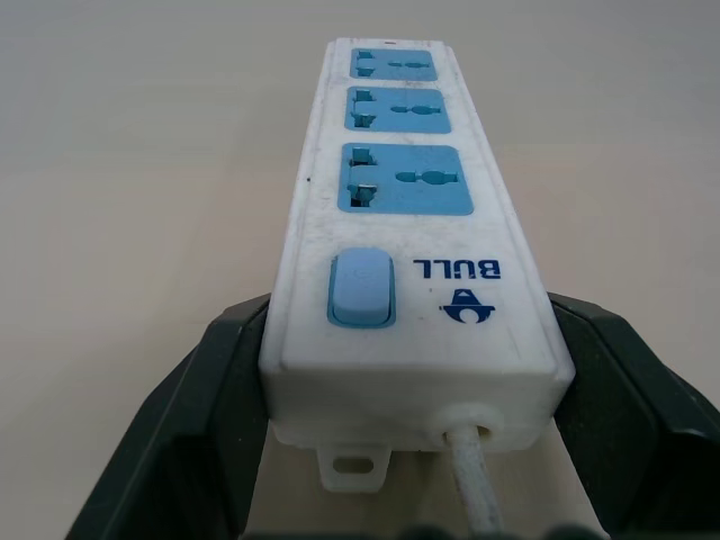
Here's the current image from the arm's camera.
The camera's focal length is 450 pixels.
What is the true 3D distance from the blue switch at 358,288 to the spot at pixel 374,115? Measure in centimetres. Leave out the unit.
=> 7.5
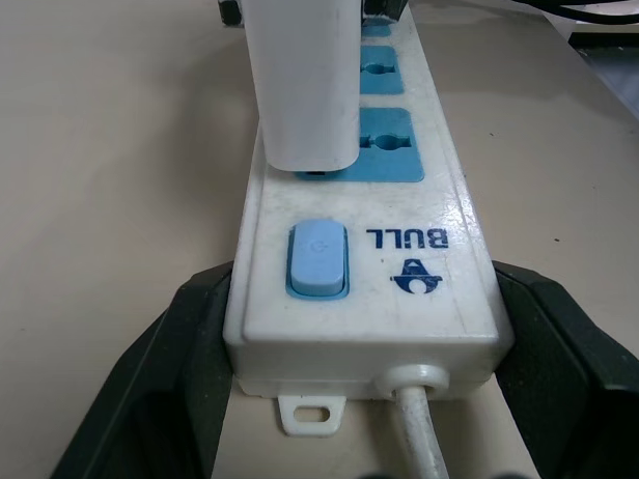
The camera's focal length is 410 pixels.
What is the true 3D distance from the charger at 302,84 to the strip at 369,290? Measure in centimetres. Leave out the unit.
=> 4.4
